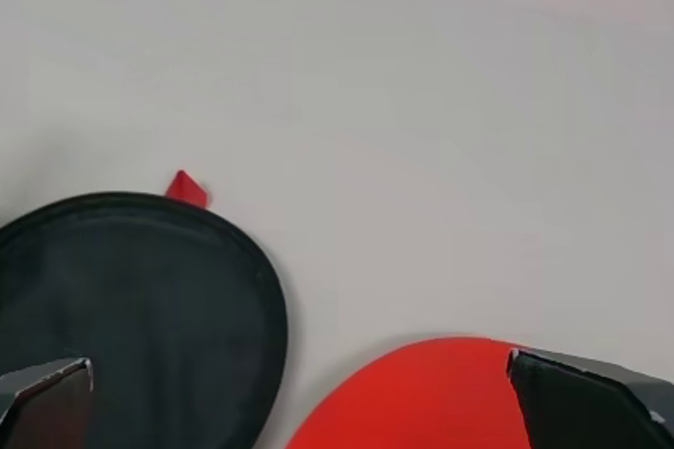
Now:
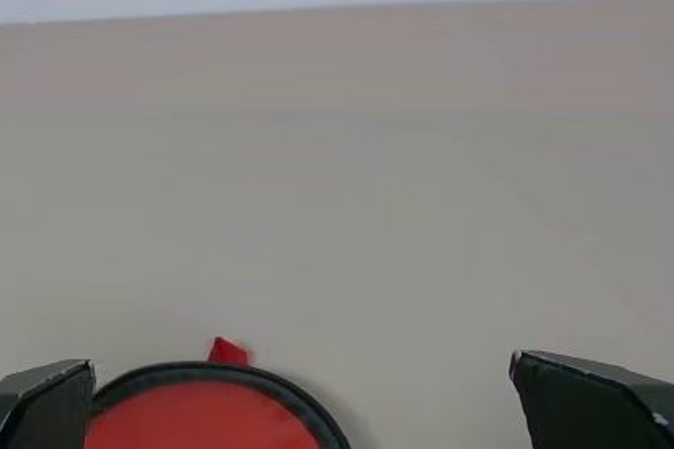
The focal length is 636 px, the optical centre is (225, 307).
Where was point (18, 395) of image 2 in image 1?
on the gripper
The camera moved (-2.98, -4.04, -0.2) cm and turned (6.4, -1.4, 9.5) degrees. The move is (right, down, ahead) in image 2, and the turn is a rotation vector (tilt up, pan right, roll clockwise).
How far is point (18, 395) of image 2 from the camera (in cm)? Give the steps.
Same point in image 1: it moves with the camera, so can't triangulate
Depth ≈ 7.7 cm
